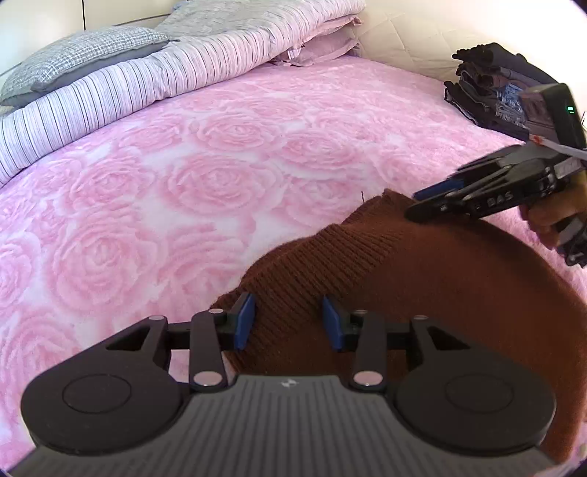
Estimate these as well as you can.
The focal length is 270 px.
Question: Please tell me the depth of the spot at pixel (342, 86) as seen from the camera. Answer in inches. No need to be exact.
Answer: 22

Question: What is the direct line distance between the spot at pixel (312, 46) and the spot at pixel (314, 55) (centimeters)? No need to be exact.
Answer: 3

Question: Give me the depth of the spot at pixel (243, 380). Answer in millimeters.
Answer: 61

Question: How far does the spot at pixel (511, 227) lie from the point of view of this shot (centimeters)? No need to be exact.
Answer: 24

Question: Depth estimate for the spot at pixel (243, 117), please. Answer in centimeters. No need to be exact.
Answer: 41

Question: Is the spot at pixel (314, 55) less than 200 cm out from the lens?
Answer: yes

